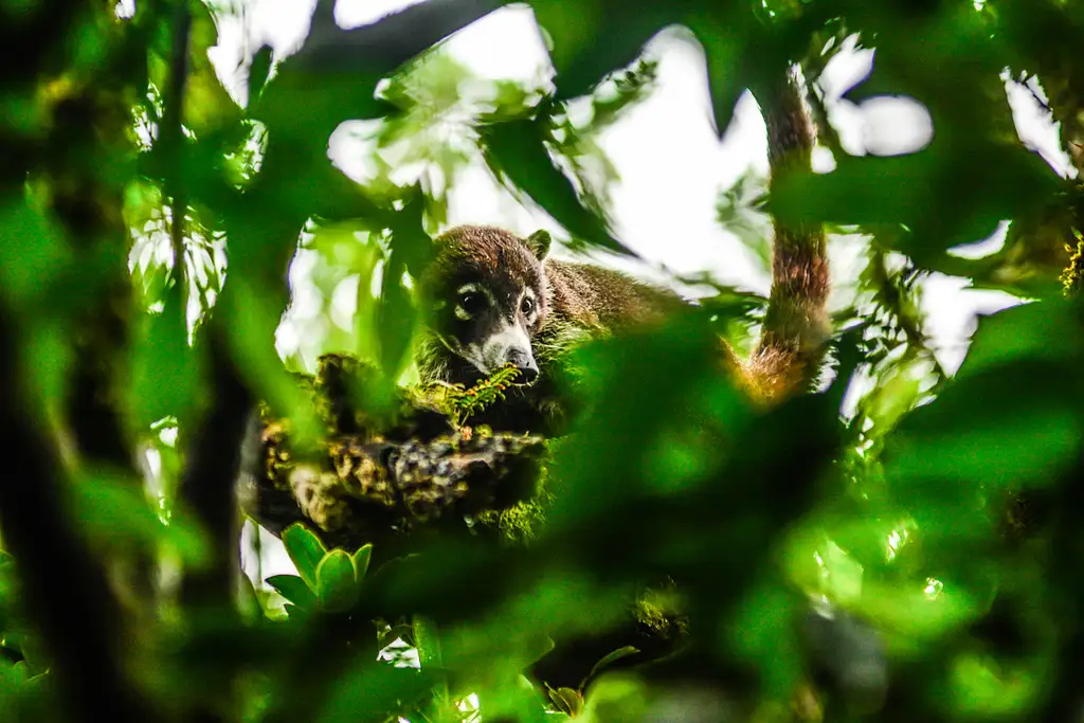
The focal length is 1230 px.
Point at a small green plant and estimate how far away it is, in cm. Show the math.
Pixel: (319, 575)
Opposite edges: (268, 578), (364, 578)
Size in the image = 364 − 268 = 96 px
Actual size ≈ 7.6 cm
Distance = focal length × actual size / size in the image = 1230 × 7.6 / 96 = 97.4 cm
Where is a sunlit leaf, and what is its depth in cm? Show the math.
Pixel: (304, 553)
Opposite edges: (294, 525), (318, 590)
Size in the image = √((318 − 294)² + (590 − 525)²) = 69 px
Actual size ≈ 5.8 cm
Distance = focal length × actual size / size in the image = 1230 × 5.8 / 69 = 103.4 cm
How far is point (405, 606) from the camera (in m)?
0.543
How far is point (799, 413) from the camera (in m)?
0.550
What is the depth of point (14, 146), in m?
0.660
